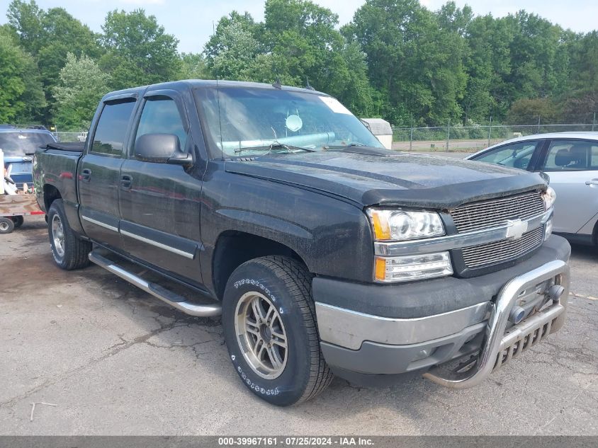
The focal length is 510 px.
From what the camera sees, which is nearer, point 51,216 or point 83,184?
point 83,184

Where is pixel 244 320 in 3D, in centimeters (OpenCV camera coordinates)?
(-34, 61, 319)

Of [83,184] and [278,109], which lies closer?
[278,109]

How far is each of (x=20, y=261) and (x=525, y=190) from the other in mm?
6193

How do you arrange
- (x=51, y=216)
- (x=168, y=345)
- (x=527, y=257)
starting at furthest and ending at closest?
(x=51, y=216)
(x=168, y=345)
(x=527, y=257)

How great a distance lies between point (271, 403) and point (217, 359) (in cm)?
81

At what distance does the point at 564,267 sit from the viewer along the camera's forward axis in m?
2.92

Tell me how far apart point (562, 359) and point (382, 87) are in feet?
197

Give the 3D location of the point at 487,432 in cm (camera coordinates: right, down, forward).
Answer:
(103, 114, 276)

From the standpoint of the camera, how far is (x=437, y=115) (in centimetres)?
6114

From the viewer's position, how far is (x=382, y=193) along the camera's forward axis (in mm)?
2385

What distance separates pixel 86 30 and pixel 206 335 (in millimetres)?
82182

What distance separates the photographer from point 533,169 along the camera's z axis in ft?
21.3

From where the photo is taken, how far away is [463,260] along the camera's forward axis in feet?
8.22

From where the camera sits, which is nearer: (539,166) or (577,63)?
(539,166)

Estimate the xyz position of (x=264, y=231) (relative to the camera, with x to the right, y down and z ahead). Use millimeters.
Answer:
(-192, 44, 2830)

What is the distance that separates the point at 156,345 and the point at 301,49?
167 ft

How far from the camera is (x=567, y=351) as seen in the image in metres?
3.73

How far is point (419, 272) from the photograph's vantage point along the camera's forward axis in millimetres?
2404

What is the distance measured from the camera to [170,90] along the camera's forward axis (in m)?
3.92

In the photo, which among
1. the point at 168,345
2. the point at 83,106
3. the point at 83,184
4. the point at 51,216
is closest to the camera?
the point at 168,345

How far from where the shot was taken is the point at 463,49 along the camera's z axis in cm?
6224

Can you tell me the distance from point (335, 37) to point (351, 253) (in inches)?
2260
